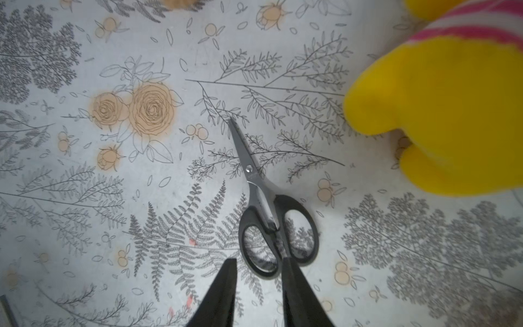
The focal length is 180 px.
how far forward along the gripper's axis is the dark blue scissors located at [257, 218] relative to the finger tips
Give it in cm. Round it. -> 4 cm.
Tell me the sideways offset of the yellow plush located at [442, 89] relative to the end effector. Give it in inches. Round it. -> Right 3 in.
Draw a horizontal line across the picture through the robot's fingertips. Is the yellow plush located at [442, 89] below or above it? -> Above.
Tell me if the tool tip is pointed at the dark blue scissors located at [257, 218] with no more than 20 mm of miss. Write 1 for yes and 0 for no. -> 1
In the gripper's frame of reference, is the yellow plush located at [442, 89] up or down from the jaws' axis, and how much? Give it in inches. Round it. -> Up 3 in.
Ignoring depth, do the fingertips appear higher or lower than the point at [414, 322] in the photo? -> Higher.
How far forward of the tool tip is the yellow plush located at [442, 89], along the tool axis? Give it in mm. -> 16 mm.
